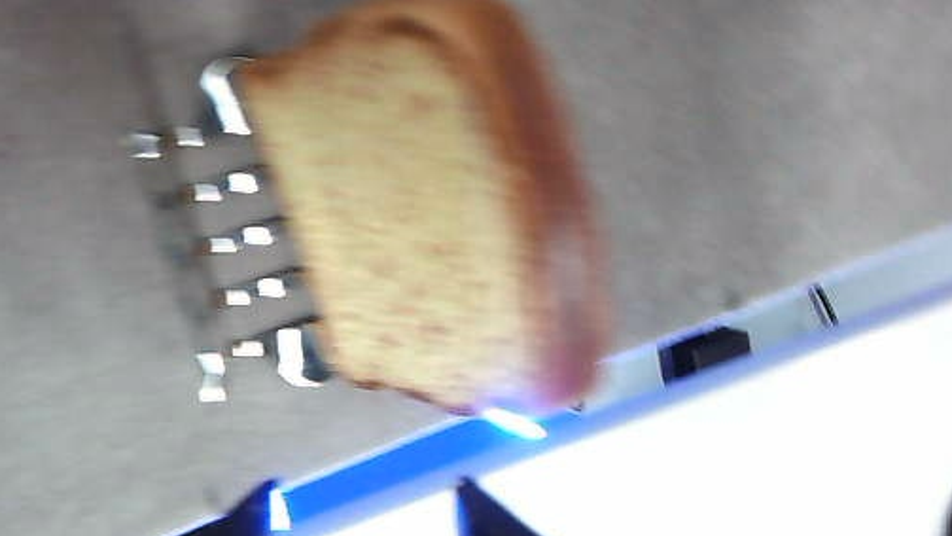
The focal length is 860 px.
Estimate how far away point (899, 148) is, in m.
0.361
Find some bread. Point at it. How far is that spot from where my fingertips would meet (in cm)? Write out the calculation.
Where the fingertips would meet: at (367, 506), depth ≈ 13.3 cm
Bread: at (411, 131), depth ≈ 19.7 cm
Forward = object depth - fingertip depth = 19.7 - 13.3 = 6.4 cm
Right of the fingertips ≈ 1.0 cm
Down from the fingertips ≈ -7.3 cm
Straight-line distance = √(forward² + right² + down²) = √(6.4² + 1.0² + (-7.3)²) = 9.8 cm
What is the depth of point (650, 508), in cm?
36.1
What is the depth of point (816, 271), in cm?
36.1
